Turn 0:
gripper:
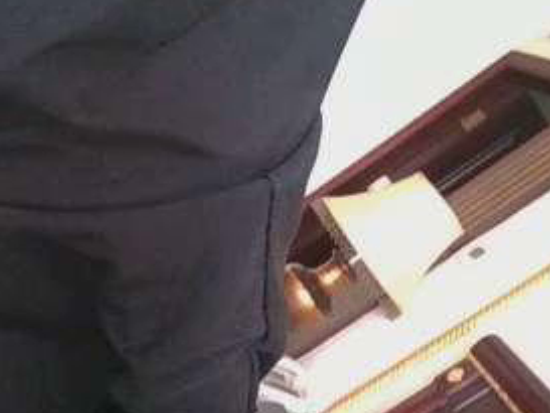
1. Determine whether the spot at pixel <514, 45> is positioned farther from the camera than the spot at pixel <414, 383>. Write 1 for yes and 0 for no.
1
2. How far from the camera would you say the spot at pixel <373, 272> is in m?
2.4m
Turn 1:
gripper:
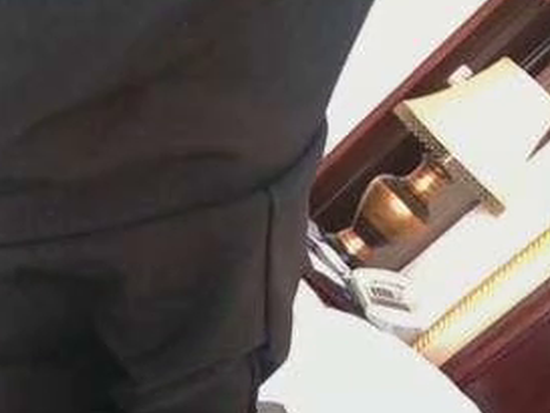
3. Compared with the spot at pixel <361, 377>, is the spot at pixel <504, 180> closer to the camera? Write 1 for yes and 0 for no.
0
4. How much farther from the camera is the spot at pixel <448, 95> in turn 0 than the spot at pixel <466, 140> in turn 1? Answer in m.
1.5m
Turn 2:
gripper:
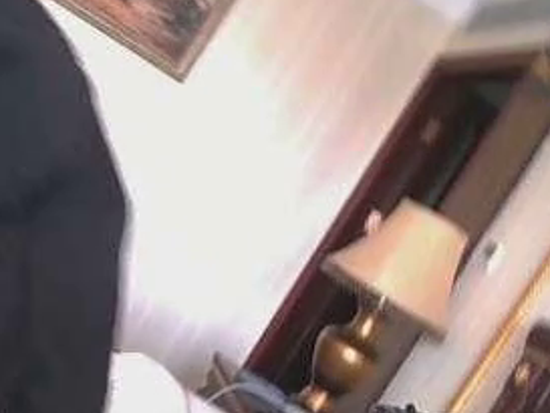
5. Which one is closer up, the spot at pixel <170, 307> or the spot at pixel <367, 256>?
the spot at pixel <367, 256>
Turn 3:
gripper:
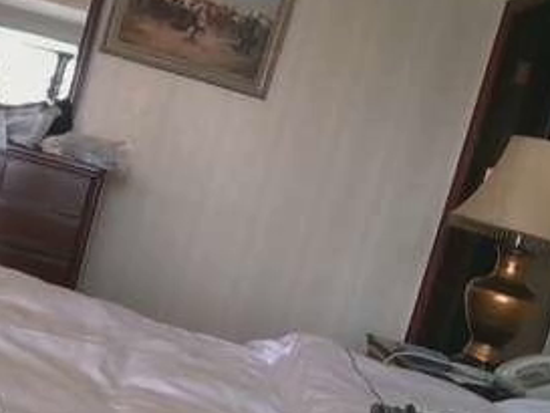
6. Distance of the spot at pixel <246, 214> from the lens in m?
3.8m
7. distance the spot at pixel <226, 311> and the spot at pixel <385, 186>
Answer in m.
1.0m
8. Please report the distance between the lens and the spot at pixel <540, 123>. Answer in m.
3.9m
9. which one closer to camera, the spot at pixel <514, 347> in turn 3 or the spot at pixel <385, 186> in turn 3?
the spot at pixel <514, 347> in turn 3
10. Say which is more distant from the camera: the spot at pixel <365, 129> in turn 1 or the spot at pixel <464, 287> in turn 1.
the spot at pixel <365, 129> in turn 1
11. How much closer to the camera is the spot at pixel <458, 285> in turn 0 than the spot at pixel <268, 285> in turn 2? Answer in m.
1.3m
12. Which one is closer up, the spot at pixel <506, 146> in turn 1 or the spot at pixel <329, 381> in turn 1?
the spot at pixel <329, 381> in turn 1
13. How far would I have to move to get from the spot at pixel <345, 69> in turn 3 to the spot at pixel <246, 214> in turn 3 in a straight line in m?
0.8m
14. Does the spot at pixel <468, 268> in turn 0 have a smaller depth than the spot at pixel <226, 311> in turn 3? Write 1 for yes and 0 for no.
1
